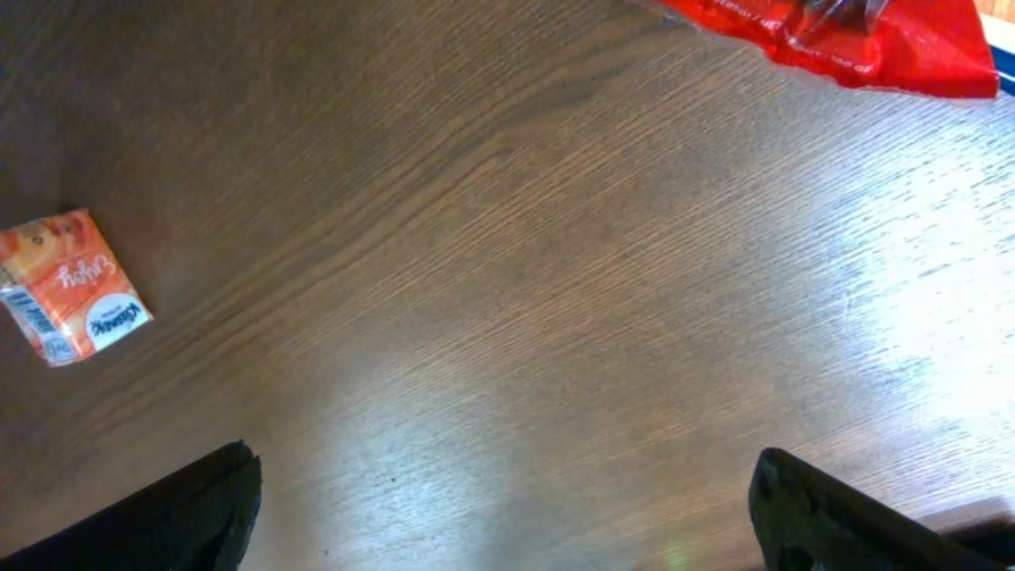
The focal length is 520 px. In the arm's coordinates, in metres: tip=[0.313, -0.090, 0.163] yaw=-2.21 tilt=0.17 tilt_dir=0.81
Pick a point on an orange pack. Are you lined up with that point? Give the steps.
Orange pack: pixel (68, 295)
Spot straight below the gripper: (564, 218)
Error right in the picture ≈ -0.262 m
Error up in the picture ≈ -0.046 m
Picture right, in the arm's axes = (cos(yaw), sin(yaw)) = (cos(-2.21), sin(-2.21)) = (-0.597, -0.803)
Picture up, in the arm's axes = (-sin(yaw), cos(yaw)) = (0.803, -0.597)
Move = error right × picture right + error up × picture up = -0.262 × (-0.597, -0.803) + (-0.046) × (0.803, -0.597) = (0.119, 0.238) m
Target = tip + move = (0.313, -0.090) + (0.119, 0.238) = (0.432, 0.148) m
Distance to move = √(0.119² + 0.238²) = 0.266 m
Lined up (within 0.02 m)? 0.266 ≥ 0.02, so no
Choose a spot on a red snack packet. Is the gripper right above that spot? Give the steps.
Red snack packet: pixel (885, 45)
Spot straight below the gripper: (564, 218)
Error right in the picture ≈ 0.088 m
Error up in the picture ≈ 0.075 m
Picture right, in the arm's axes = (cos(yaw), sin(yaw)) = (cos(-2.21), sin(-2.21)) = (-0.597, -0.803)
Picture up, in the arm's axes = (-sin(yaw), cos(yaw)) = (0.803, -0.597)
Move = error right × picture right + error up × picture up = 0.088 × (-0.597, -0.803) + 0.075 × (0.803, -0.597) = (0.008, -0.115) m
Target = tip + move = (0.313, -0.090) + (0.008, -0.115) = (0.321, -0.205) m
Distance to move = √(0.008² + (-0.115)²) = 0.115 m
Lined up (within 0.02 m)? 0.115 ≥ 0.02, so no
